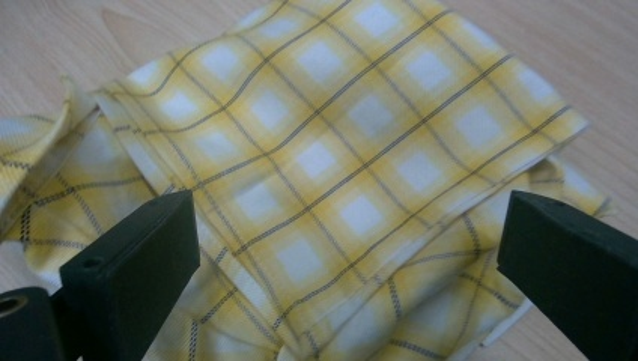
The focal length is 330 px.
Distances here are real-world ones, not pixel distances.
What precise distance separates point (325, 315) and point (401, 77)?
0.310 ft

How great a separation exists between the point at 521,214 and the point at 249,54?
4.86 inches

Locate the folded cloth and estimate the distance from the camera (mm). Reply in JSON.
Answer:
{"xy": [339, 164], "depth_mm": 135}

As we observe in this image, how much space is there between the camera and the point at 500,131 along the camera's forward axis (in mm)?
128

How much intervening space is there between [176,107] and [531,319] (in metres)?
0.18

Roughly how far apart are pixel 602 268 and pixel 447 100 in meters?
0.08

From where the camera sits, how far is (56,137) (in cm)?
10.3

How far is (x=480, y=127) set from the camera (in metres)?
0.13

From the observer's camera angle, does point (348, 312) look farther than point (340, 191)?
No

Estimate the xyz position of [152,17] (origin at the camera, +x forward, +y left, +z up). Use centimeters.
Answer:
(18.8, 9.6, 9.4)

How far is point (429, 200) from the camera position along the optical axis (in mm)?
124

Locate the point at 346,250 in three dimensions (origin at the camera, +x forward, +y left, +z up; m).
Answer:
(0.126, -0.011, -0.027)

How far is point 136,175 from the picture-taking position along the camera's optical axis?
12.6cm

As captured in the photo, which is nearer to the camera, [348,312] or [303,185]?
[348,312]

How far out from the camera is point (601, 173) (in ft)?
0.53

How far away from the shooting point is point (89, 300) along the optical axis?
2.16 inches

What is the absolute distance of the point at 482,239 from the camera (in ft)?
0.35
